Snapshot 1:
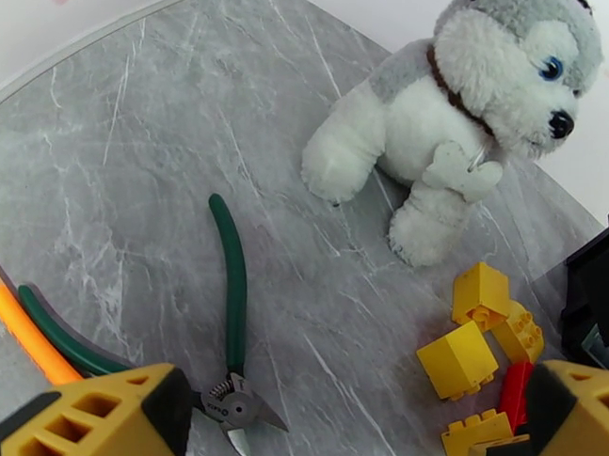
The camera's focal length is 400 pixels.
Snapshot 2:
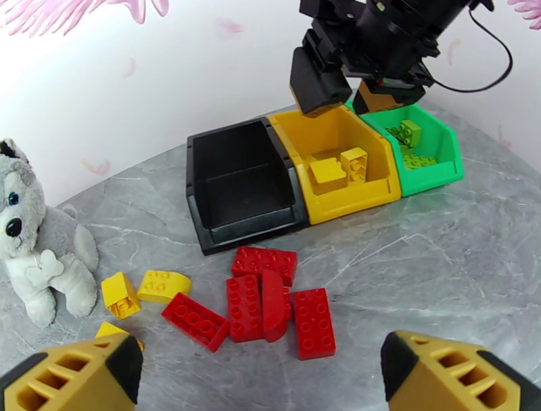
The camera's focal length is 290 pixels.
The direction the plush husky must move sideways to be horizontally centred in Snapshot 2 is right.
